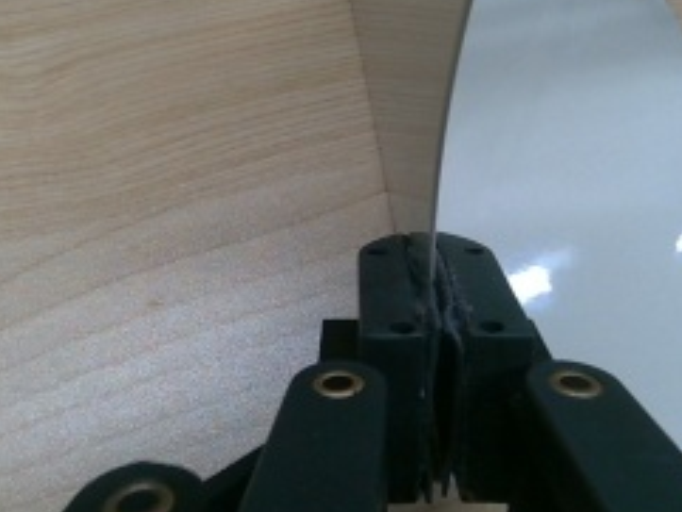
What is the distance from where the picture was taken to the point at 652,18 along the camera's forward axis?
0.163m

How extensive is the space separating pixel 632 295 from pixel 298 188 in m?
0.071

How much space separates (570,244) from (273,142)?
0.221ft

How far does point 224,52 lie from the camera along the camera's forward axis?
0.499 feet

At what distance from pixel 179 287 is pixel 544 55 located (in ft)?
0.350

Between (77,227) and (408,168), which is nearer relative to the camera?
(408,168)

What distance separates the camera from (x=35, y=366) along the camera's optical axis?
0.109 meters

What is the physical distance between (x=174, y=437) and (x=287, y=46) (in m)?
0.098

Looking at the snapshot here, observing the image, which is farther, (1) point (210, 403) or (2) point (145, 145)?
(2) point (145, 145)

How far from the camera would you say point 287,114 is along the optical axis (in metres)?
0.142

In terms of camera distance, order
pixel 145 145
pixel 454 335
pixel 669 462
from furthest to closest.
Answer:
pixel 145 145
pixel 454 335
pixel 669 462

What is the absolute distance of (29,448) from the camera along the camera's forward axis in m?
0.102

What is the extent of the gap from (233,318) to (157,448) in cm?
2.6

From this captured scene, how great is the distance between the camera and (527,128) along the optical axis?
0.141 m

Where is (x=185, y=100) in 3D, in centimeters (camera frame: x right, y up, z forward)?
(-3.6, 3.6, 14.3)

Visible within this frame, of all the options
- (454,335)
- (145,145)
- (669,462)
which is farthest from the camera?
(145,145)

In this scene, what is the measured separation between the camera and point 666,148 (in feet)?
0.456

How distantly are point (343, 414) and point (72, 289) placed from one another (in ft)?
0.240

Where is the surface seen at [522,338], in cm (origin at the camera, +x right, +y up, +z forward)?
(2.2, -1.0, 7.3)

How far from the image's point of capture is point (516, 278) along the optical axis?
0.120 meters

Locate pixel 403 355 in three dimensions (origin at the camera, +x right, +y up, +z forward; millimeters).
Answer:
(8, -12, 76)

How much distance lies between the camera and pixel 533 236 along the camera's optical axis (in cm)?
12.6

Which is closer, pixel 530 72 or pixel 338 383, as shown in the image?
pixel 338 383
